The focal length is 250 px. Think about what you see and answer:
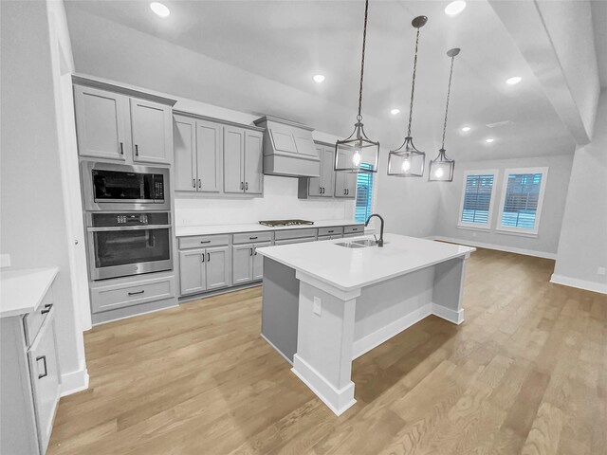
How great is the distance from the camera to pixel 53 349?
160cm

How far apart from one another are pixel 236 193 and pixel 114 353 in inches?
91.1

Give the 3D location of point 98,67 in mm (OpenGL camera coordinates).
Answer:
(-2249, 1751, -2793)

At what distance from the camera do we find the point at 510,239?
6.96 metres

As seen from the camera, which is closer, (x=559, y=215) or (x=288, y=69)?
(x=288, y=69)

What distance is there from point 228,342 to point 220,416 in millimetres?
823

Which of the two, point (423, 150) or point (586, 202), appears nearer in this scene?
point (586, 202)

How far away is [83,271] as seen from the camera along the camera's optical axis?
2.47 m

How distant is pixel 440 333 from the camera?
2.72m

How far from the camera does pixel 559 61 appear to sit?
2008 mm

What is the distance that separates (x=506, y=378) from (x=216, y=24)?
405 cm

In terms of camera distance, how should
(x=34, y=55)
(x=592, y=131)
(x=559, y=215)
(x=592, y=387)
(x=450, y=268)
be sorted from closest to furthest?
1. (x=34, y=55)
2. (x=592, y=387)
3. (x=450, y=268)
4. (x=592, y=131)
5. (x=559, y=215)

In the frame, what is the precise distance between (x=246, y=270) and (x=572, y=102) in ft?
14.2

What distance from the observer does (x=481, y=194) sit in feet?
24.3

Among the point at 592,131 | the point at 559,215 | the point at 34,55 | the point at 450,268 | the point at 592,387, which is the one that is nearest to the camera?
the point at 34,55

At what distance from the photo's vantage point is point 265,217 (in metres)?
4.42

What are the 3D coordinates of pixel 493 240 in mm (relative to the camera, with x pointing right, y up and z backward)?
(5410, -364, -7254)

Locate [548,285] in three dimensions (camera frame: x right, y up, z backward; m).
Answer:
(4.22, -1.00, -4.39)

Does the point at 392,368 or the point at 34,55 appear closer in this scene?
the point at 34,55

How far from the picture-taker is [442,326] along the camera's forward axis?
9.36 feet

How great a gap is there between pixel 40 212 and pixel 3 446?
1167 mm

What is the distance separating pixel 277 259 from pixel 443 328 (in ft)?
6.87

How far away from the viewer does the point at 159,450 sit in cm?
139
